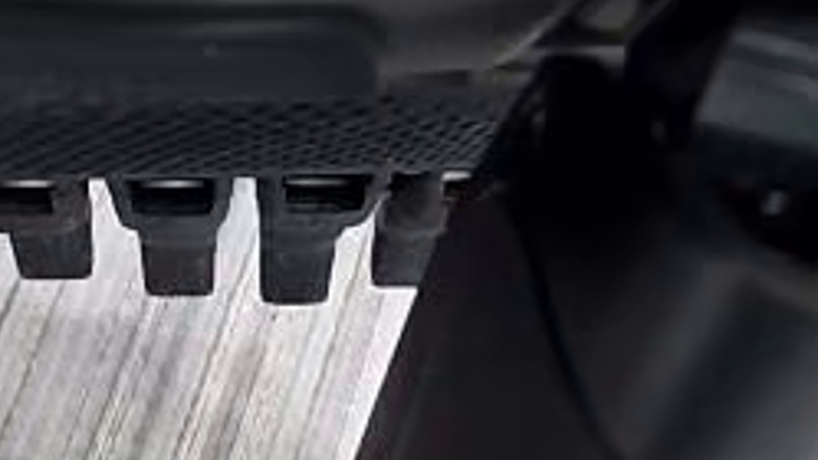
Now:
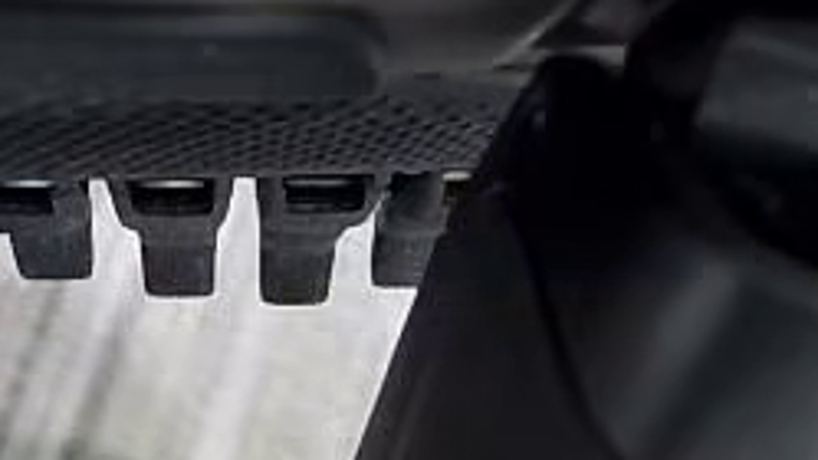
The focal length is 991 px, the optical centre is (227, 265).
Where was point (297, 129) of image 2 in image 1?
on the gripper
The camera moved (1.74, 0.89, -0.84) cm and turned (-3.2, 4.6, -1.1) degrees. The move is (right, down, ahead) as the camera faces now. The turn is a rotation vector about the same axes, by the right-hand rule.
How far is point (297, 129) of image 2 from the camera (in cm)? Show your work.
In image 1: it moves with the camera, so can't triangulate
Depth by eye ≈ 9.5 cm
